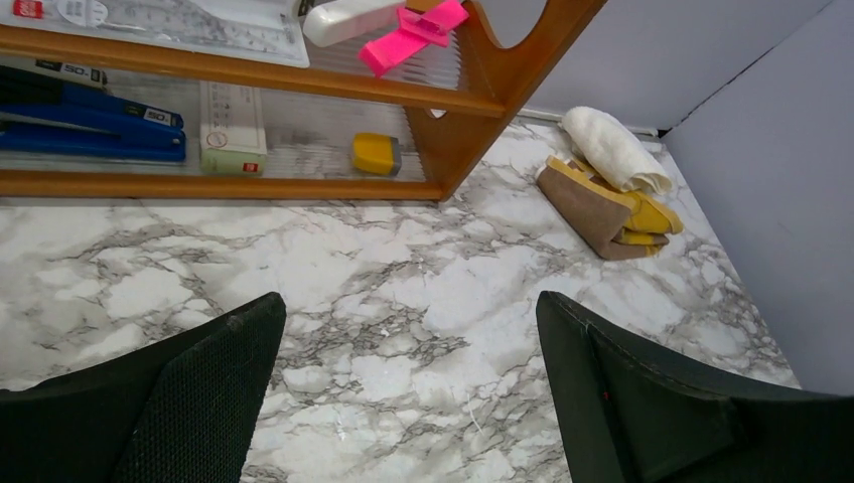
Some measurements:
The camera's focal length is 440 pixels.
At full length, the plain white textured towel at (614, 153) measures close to seventeen centimetres.
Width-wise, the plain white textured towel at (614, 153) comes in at seven centimetres.
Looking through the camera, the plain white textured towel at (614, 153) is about sixty-one centimetres away.
